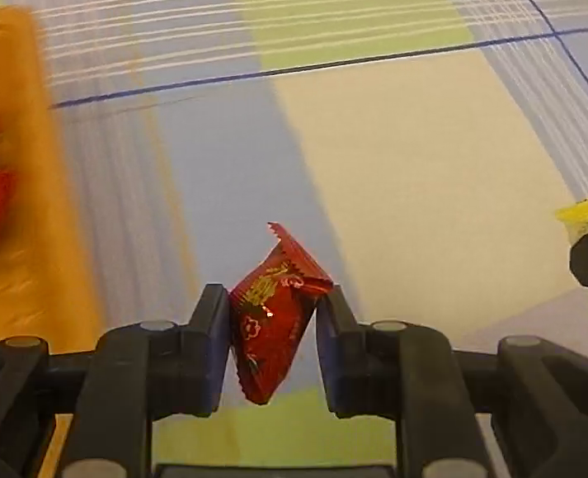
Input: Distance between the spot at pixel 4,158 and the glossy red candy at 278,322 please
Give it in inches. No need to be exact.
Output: I'd say 7 in.
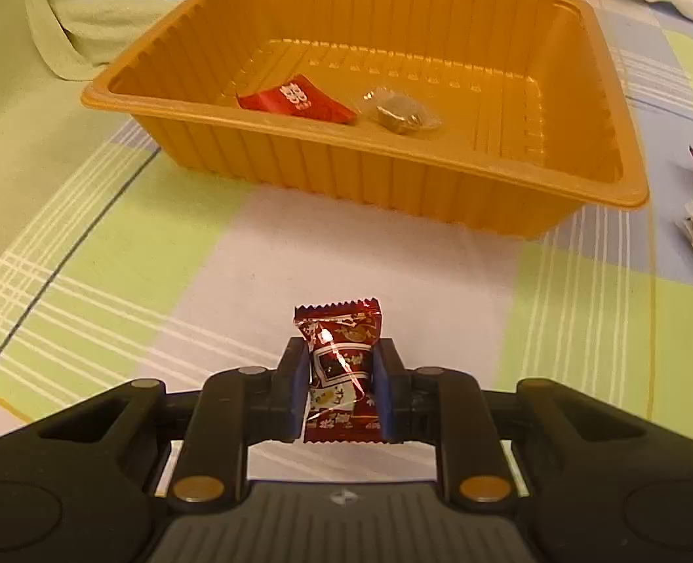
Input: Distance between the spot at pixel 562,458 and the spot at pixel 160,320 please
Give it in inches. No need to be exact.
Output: I'd say 8 in.
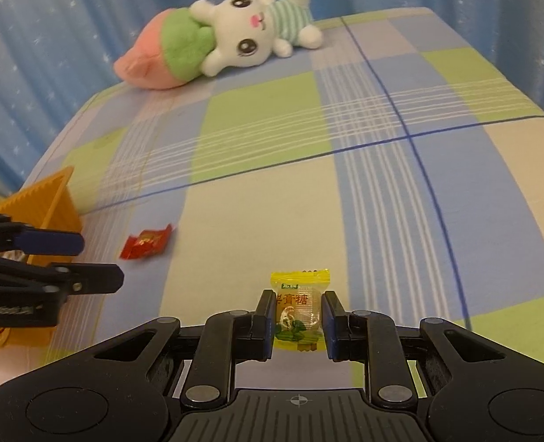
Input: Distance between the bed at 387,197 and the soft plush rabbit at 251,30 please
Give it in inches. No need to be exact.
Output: I'd say 13 in.
